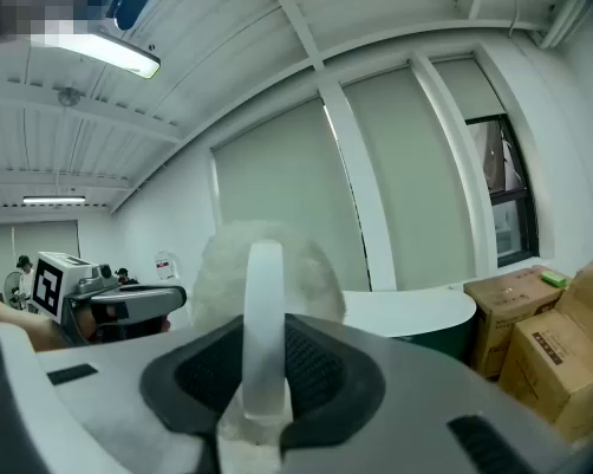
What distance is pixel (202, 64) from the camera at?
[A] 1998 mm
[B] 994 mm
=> B
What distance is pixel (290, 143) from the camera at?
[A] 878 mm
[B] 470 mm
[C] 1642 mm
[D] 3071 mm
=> C
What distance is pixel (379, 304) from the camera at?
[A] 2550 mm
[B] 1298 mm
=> B
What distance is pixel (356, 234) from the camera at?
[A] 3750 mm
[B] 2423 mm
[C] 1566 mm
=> C
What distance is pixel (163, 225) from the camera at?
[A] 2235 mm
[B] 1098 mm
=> A
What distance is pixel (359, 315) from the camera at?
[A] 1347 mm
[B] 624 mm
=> A
